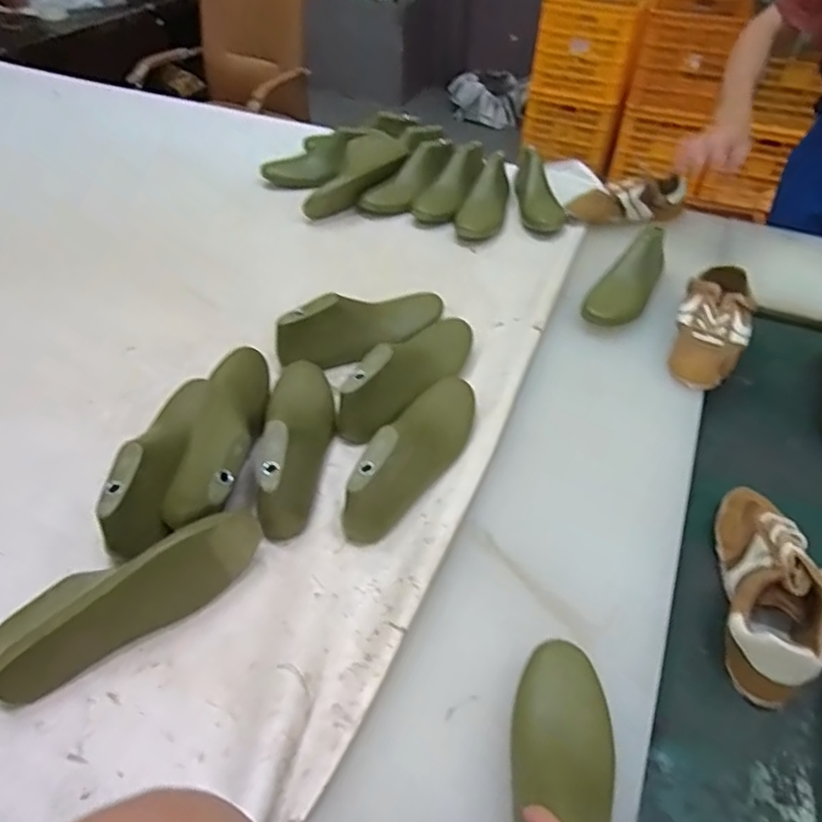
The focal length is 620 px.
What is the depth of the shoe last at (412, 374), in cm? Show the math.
Endpoints: (336, 422), (468, 324)
Physical size ≈ 20.7 cm
Apparent size = √((468 - 336)² + (422 - 324)²) = 164 px
Depth = focal length · physical size / apparent size = 620 · 20.7 / 164 = 78.3 cm
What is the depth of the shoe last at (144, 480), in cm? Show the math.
Endpoints: (183, 384), (135, 556)
Physical size ≈ 19.5 cm
Apparent size = √((183 - 135)² + (556 - 384)²) = 179 px
Depth = focal length · physical size / apparent size = 620 · 19.5 / 179 = 67.5 cm
